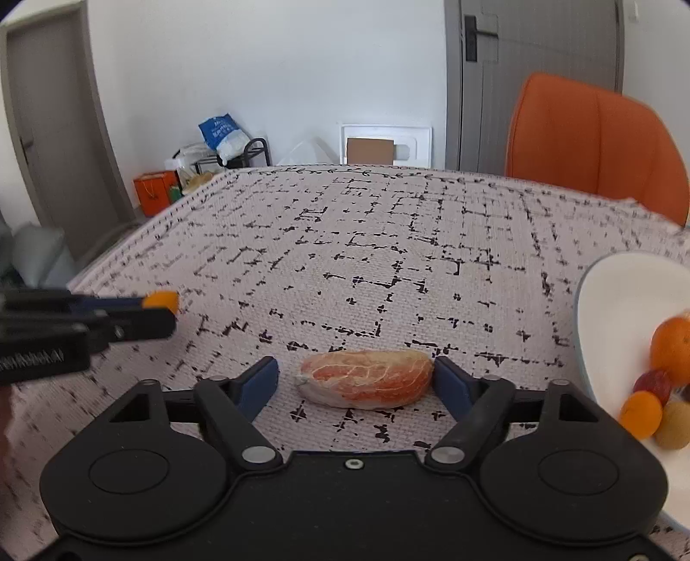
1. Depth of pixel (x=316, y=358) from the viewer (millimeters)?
About 152 mm from the camera.
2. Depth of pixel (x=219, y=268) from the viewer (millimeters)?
About 246 mm from the camera.
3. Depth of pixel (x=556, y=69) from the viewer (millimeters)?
About 1001 mm from the camera.
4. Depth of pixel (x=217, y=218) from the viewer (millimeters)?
About 328 mm from the camera.
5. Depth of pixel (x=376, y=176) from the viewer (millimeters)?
About 376 mm from the camera.
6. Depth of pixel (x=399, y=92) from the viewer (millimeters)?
About 1341 mm from the camera.
